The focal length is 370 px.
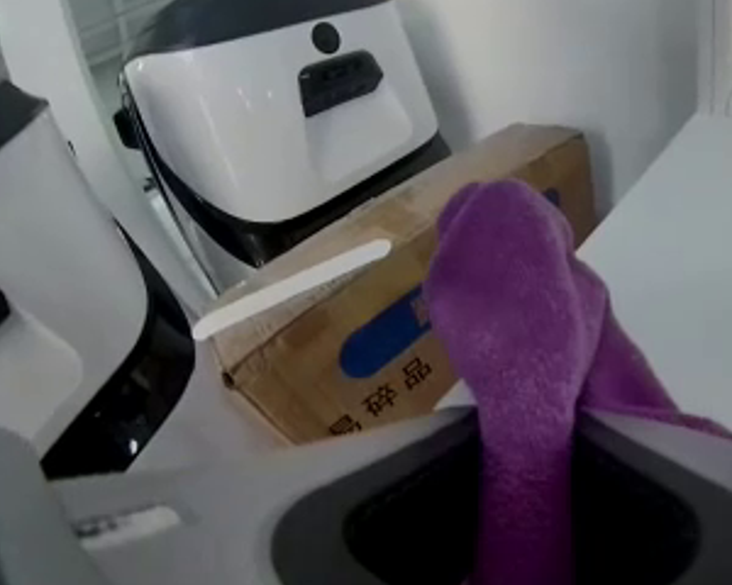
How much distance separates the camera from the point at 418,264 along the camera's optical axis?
0.423m

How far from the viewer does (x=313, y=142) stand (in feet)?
1.965

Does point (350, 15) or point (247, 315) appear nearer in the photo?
point (247, 315)

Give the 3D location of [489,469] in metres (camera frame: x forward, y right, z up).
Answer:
(0.091, 0.029, -0.047)

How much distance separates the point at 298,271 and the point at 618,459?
1.327 feet

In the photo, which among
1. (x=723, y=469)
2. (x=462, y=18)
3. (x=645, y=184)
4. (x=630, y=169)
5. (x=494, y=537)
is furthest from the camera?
(x=462, y=18)

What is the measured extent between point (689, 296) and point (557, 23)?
62.8 centimetres

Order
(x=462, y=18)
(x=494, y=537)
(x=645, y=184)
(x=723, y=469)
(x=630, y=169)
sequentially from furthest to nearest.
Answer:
1. (x=462, y=18)
2. (x=630, y=169)
3. (x=645, y=184)
4. (x=494, y=537)
5. (x=723, y=469)

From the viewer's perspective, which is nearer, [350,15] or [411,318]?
[411,318]

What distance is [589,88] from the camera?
0.505m

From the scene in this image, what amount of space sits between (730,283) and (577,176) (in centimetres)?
47.8

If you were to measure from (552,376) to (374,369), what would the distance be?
0.364 m

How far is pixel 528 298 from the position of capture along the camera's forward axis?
3.66 inches

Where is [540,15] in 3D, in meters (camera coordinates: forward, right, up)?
(0.495, 0.273, 0.505)

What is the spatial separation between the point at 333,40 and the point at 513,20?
1.142ft

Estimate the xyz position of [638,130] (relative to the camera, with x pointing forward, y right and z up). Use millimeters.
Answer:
(469, 453, 281)

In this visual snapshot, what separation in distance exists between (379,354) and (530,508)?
14.07 inches

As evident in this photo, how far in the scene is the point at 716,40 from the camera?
0.162 meters

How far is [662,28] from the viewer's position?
32.7 cm

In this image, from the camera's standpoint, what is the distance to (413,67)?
0.670 metres

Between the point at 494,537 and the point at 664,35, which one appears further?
the point at 664,35

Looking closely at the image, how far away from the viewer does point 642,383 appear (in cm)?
9.6

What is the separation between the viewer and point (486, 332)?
9.9 centimetres
